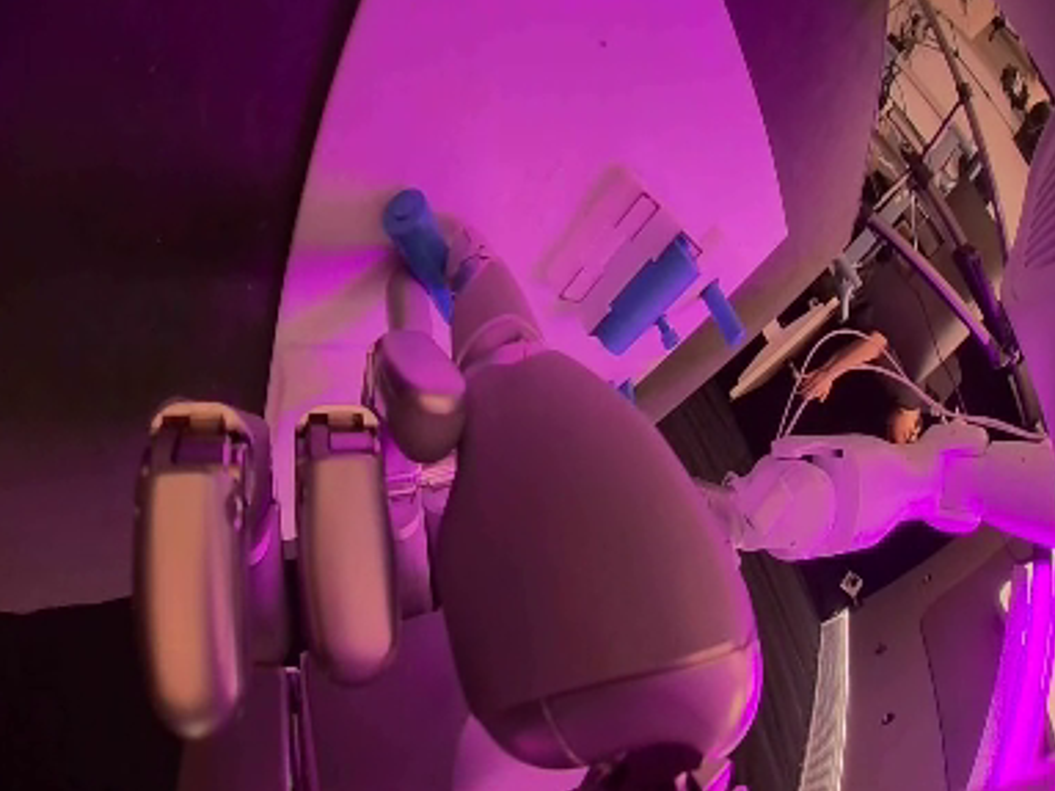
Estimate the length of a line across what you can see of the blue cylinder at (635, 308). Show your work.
True span ≈ 6.3 cm
Edges: (601, 343), (693, 251)
Span in pixels = √((693 − 601)² + (343 − 251)²) = 130 px
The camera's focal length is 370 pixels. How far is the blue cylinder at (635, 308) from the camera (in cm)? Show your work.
Distance = focal length × true span ÷ span in pixels = 370 × 6.3 ÷ 130 = 17.9 cm
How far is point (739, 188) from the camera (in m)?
0.187
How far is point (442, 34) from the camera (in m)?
0.076
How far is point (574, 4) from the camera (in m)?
0.080
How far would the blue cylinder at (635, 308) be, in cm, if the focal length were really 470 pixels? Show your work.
Distance = focal length × true span ÷ span in pixels = 470 × 6.3 ÷ 130 = 22.8 cm
